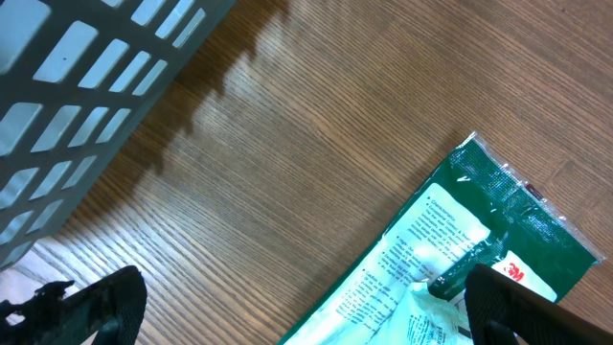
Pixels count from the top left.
| the green packet forward offset from the jaw tips along the gripper's axis | 11.3 cm |
| required lateral move for the green packet | Right |
